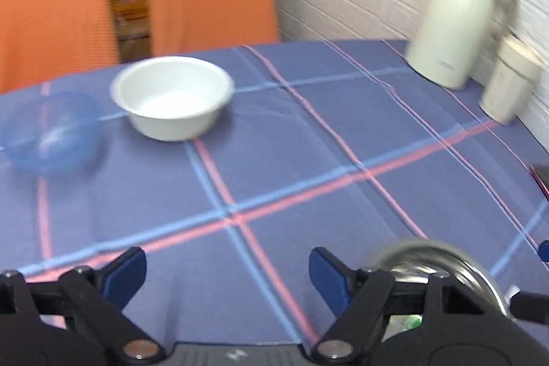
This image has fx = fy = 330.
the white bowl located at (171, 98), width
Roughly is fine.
The true width of the white bowl located at (171, 98) is 11 cm.

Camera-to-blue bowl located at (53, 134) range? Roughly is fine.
The blue bowl located at (53, 134) sits 31 cm from the camera.

